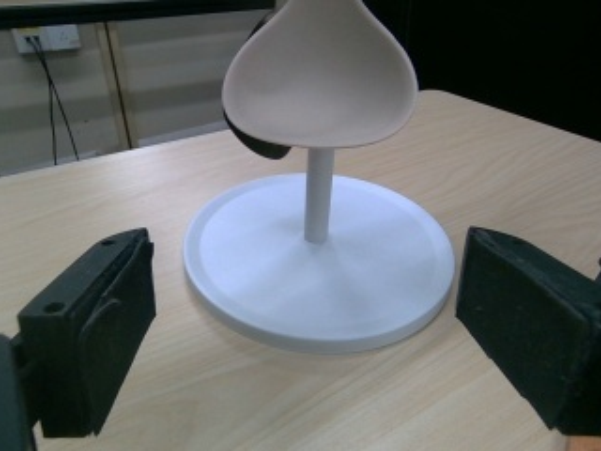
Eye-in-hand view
Q: camera to the spot at pixel (554, 104) distance pls
I need it in mm.
A: 1205
Q: How far away from the viewer does the spot at pixel (408, 247) sit in mm?
A: 323
Q: Tell me how far into the scene the spot at pixel (260, 314) sits, measured from the camera. I need it in mm.
A: 255
Q: is the spot at pixel (70, 94) nearer to camera compared to the spot at pixel (352, 46)
Return a boolean.
A: false
Q: Now find how far the spot at pixel (261, 119) is from the spot at pixel (554, 104). I need it in mm.
A: 1285
Q: What's the distance to the spot at pixel (331, 121) from the camera position in mm?
A: 198
